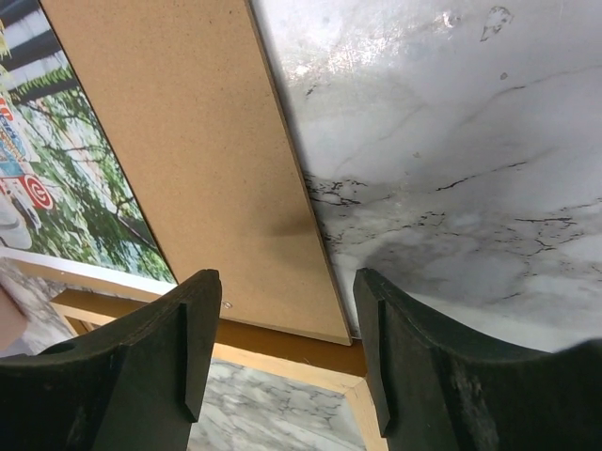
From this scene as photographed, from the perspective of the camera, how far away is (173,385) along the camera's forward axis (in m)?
0.093

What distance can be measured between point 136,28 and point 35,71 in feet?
0.293

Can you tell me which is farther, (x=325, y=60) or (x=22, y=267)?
(x=22, y=267)

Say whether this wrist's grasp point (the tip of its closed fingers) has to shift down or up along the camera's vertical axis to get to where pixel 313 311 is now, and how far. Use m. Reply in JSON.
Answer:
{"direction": "down", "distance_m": 0.020}

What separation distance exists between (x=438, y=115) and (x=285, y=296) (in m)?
0.111

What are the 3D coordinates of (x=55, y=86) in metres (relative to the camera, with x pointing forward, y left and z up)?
(0.186, 0.127, 0.072)

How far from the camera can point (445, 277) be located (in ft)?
0.434

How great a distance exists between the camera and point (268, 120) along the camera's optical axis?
134 mm

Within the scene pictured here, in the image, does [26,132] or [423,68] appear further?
[26,132]

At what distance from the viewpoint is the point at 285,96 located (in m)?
0.126

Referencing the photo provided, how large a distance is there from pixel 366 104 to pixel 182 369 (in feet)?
0.307

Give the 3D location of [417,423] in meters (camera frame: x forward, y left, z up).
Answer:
(0.073, -0.023, -0.039)

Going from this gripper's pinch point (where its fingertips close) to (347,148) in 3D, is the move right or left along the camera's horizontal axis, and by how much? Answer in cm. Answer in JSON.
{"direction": "right", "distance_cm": 2.1}

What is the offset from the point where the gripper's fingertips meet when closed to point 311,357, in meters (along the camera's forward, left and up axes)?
(0.027, -0.010, -0.042)

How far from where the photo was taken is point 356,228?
0.141m

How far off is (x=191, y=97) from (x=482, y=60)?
10.4 cm

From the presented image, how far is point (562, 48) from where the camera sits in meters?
0.084

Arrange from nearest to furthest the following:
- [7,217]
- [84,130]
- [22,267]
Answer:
[84,130] < [7,217] < [22,267]

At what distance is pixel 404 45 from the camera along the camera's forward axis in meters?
0.100

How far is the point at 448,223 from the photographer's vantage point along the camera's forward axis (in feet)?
0.396

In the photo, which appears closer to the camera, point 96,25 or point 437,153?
point 437,153

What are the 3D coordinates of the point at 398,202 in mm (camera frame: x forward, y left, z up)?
(126, -32, 9)

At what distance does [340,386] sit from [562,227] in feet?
0.365

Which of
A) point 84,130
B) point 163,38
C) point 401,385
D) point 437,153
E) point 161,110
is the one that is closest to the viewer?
point 401,385

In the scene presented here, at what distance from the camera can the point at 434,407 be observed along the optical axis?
63 mm

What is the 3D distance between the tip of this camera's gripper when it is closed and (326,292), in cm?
2.5

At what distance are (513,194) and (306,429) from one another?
0.222m
